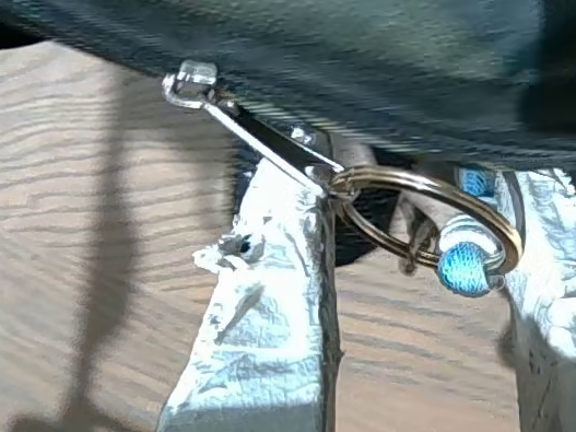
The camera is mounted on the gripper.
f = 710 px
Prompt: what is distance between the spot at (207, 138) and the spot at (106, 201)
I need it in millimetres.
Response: 65 millimetres

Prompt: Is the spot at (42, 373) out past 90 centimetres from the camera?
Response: no

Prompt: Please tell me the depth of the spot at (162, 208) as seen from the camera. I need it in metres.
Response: 0.326 metres

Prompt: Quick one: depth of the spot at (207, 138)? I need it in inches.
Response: 12.0 inches

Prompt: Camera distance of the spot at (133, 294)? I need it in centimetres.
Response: 34.8 centimetres

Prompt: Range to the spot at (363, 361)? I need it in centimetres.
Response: 30.6 centimetres

